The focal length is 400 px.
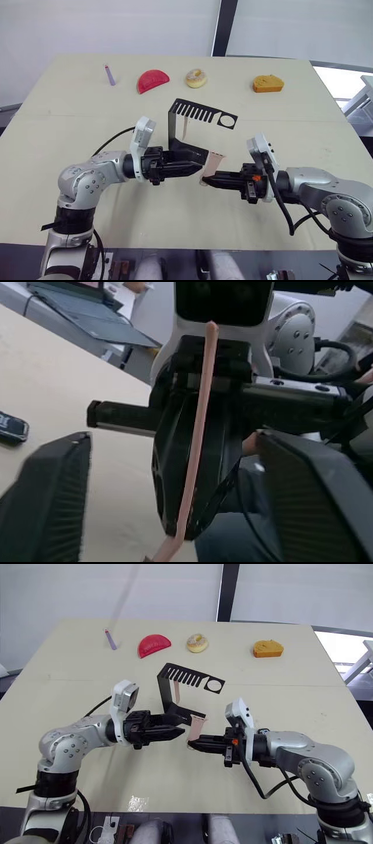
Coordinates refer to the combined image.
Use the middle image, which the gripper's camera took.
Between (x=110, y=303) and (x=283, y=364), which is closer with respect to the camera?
(x=283, y=364)

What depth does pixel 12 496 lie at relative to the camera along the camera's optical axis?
0.07 m

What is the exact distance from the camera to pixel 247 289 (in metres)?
0.17

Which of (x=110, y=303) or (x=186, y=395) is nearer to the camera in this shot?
(x=186, y=395)

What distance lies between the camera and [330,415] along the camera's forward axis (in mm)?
203

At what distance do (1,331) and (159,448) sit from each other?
485 mm

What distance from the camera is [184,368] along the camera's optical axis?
0.593ft

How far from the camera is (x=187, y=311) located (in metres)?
0.19

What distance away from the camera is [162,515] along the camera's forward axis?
4.92 inches

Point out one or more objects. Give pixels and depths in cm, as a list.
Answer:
- held strap (195, 457): 12.8 cm

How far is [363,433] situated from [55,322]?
0.73 metres

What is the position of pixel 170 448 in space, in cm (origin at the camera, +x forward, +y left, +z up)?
(14.3, 0.6, -0.9)

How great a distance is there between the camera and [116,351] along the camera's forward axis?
0.93 metres

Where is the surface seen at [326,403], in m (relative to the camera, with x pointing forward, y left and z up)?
(0.199, -0.066, 0.009)

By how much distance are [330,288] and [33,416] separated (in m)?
0.31

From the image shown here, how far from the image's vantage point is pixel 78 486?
0.275 feet

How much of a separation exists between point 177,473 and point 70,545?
6.0cm

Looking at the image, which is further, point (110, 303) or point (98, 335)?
point (110, 303)
